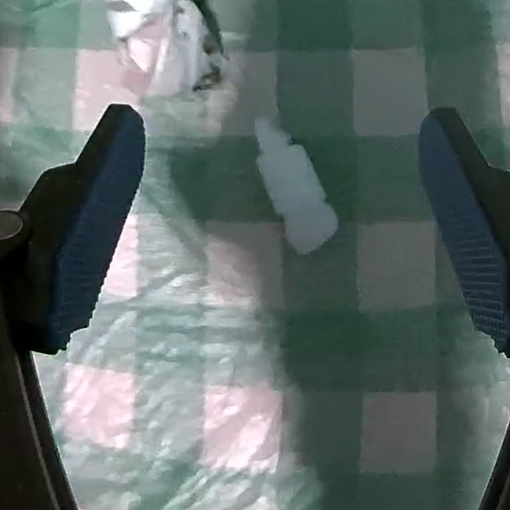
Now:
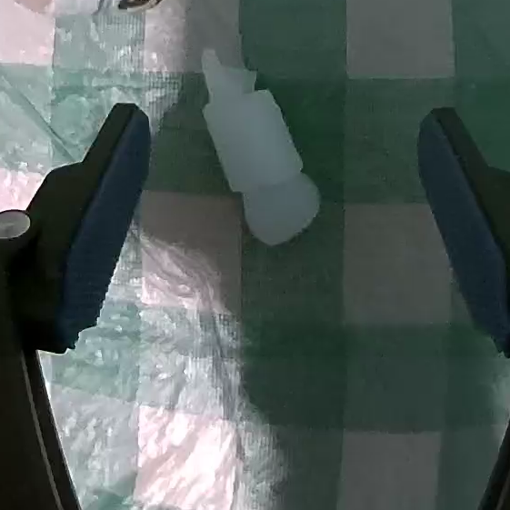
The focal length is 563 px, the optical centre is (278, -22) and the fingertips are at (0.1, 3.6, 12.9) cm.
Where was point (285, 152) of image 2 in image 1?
[313, 187]
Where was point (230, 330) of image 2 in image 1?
[276, 320]
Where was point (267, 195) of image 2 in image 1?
[301, 219]
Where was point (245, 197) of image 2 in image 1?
[285, 221]
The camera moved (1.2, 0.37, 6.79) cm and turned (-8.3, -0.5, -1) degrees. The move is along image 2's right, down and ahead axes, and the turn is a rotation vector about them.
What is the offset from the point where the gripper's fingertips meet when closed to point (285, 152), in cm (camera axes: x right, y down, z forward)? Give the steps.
In image 1: (313, 187)
Lens distortion: too large to triangulate
Depth ≈ 13.6 cm
Right of the camera ≈ 0.2 cm
Down from the camera ≈ 4.4 cm
From the fingertips = (right, down, depth) - fingertips = (0.2, 4.4, 13.6) - (0.1, 3.6, 12.9) = (0.1, 0.8, 0.7) cm
Would the fingertips close on that exact spot? yes
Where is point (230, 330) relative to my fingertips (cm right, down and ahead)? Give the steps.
In image 1: (276, 320)
Lens distortion: large, but it has little effect on this depth
With the camera's turn undone = (276, 320) rotated by (8.3, 0.5, 1) degrees = (276, 217)
Parallax in y = 217 - 330 = -113 px
Pixels from centre = 217 - (-22) = 239 px
Depth = (focal length * move down - pixels from centre * move ahead) / parallax = (563 * 0.37 - 239 * 6.79) / (-113) = (208.31 - 1622.81) / (-113) = -1414.5 / (-113) = 12.5 cm
Right of the camera ≈ -1.3 cm
Down from the camera ≈ 9.2 cm
From the fingertips = (right, down, depth) - fingertips = (-1.3, 9.2, 12.5) - (0.1, 3.6, 12.9) = (-1.4, 5.6, -0.4) cm
Would the fingertips close on that exact spot? no
